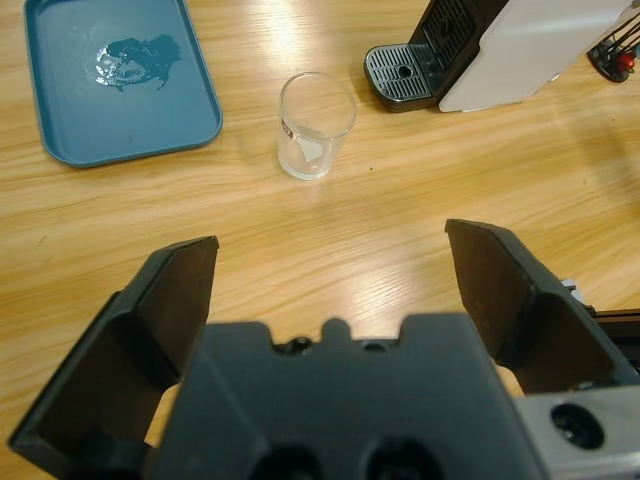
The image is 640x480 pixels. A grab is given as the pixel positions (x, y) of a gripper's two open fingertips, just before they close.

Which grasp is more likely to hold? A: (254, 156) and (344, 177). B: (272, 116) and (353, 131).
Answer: B

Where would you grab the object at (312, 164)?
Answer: [[270, 108], [355, 139]]

